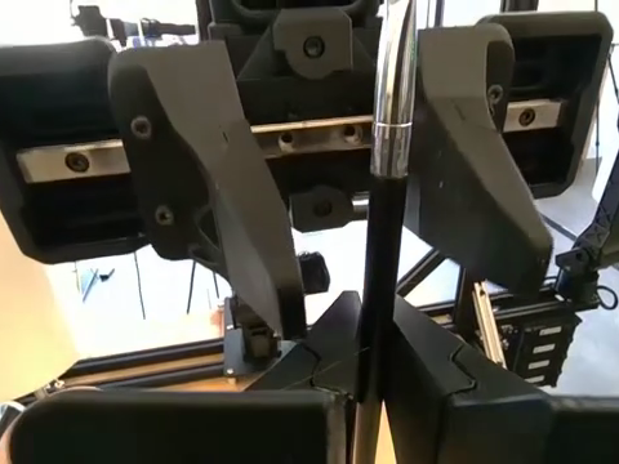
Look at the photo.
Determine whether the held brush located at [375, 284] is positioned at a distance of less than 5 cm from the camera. No
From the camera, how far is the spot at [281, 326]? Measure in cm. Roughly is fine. Estimated at 6 cm.
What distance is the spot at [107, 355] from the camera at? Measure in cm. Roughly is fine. I'd say 72 cm.
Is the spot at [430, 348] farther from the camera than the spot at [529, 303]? No
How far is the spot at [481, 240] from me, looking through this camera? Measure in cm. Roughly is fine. 8 cm, roughly.
